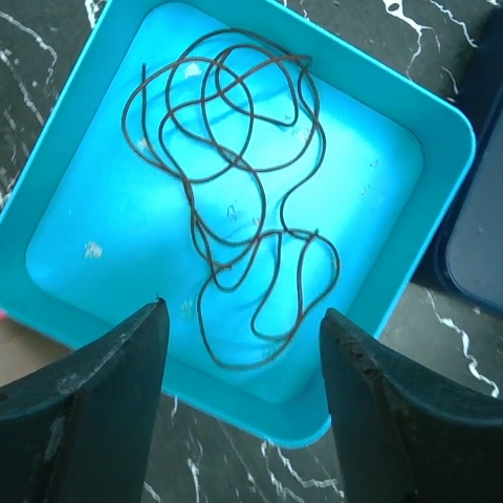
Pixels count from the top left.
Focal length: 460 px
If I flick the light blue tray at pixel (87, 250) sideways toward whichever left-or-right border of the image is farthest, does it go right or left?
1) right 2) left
1

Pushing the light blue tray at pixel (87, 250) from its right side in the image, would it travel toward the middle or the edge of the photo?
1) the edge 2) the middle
1

